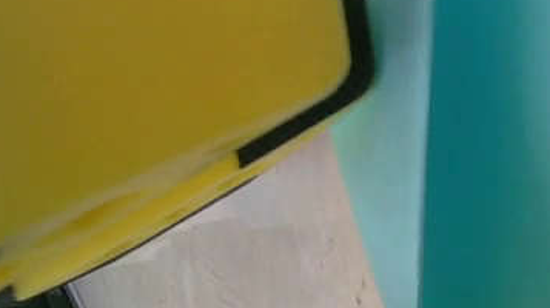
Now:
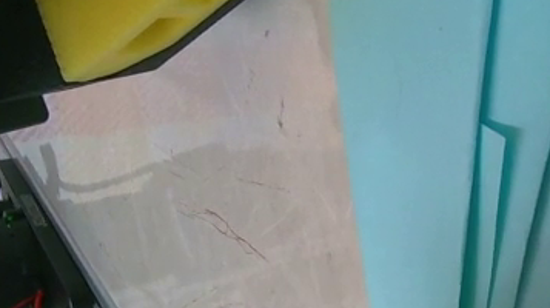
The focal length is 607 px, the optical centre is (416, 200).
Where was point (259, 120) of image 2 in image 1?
[334, 288]
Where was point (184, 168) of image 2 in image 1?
[235, 299]
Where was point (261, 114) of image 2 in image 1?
[336, 283]
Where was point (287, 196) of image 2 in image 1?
out of view
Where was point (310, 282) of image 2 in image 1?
out of view
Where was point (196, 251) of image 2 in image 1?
out of view
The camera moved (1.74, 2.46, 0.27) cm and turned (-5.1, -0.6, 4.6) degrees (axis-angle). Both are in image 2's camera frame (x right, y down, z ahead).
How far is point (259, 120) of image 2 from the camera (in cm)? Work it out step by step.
In image 1: (334, 288)
Lens distortion: small
Corrected for the turn = (334, 288) rotated by (5.1, 0.6, -4.6) degrees = (346, 239)
Disparity in y = 239 − 120 = 119 px
Pixels from centre = 239 − 200 = 39 px
Depth = (focal length × move down − pixels from centre × move ahead) / disparity = (607 × 2.46 − 39 × 0.27) / 119 = (1493.22 − 10.53) / 119 = 1482.69 / 119 = 12.5 cm
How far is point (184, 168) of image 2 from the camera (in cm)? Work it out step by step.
In image 1: (235, 299)
Lens distortion: small
Corrected for the turn = (235, 299) rotated by (5.1, 0.6, -4.6) degrees = (250, 258)
Disparity in y = 258 − 168 = 90 px
Pixels from centre = 258 − 200 = 58 px
Depth = (focal length × move down − pixels from centre × move ahead) / disparity = (607 × 2.46 − 58 × 0.27) / 90 = (1493.22 − 15.66) / 90 = 1477.56 / 90 = 16.4 cm
